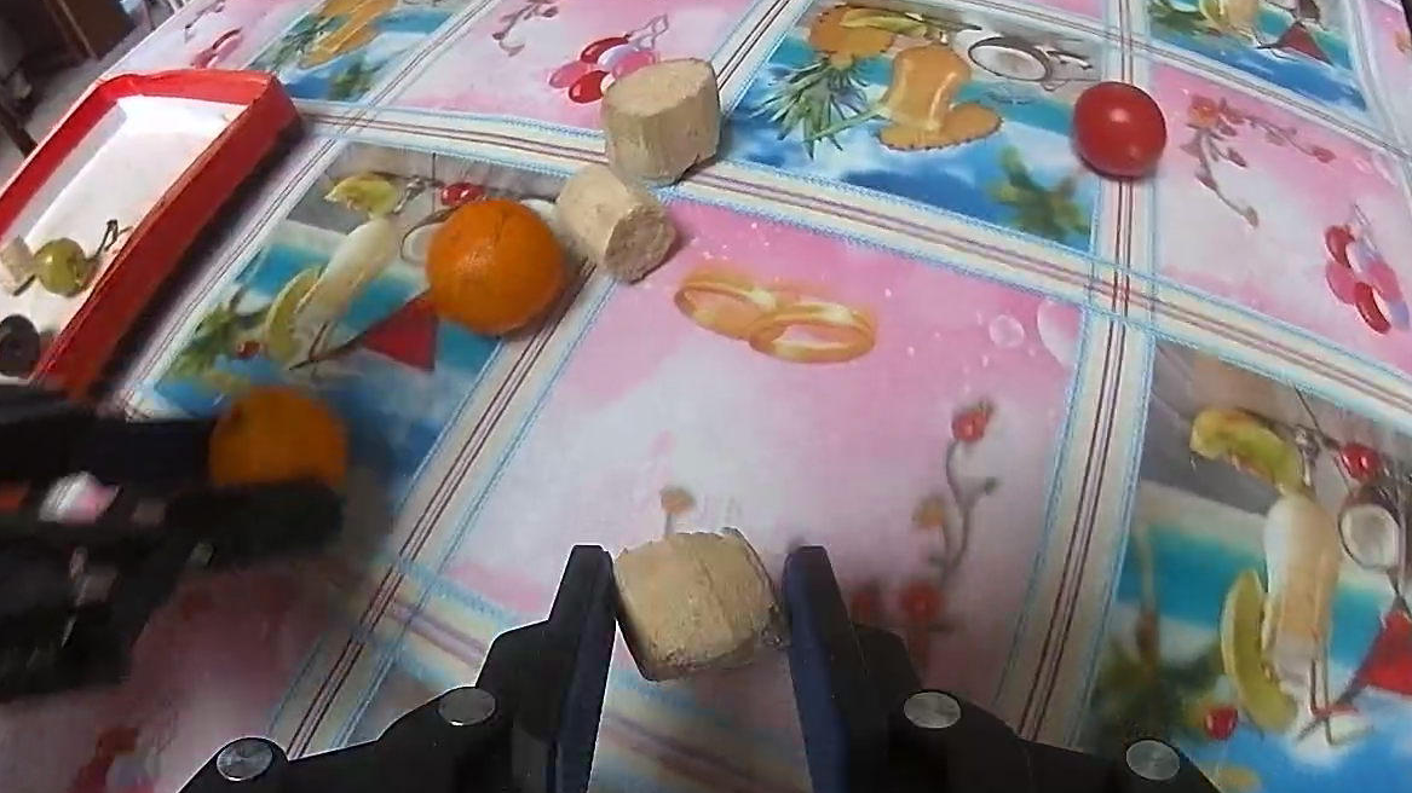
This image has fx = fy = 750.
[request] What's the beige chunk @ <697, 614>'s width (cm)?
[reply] Something like 2.2 cm.
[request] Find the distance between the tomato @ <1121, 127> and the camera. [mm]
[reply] Its depth is about 187 mm.
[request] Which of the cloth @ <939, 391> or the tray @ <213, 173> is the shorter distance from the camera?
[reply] The cloth, by the look of it.
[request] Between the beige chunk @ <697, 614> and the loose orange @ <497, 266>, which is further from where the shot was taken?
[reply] The loose orange.
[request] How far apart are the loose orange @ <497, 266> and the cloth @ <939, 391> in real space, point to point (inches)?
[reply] It comes to 4.3 in.
